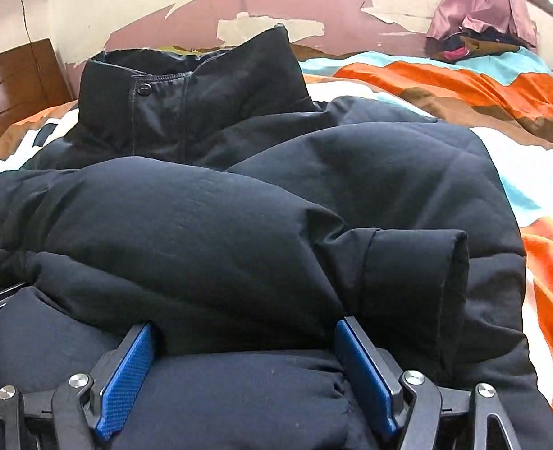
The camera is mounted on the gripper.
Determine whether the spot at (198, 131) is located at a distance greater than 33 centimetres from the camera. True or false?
False
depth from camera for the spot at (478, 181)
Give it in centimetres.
11.0 centimetres
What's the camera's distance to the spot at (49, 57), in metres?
0.803 metres
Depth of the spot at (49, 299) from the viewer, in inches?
4.1 inches
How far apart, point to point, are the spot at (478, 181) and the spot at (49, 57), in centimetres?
157.9 centimetres
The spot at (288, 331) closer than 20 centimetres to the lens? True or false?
True
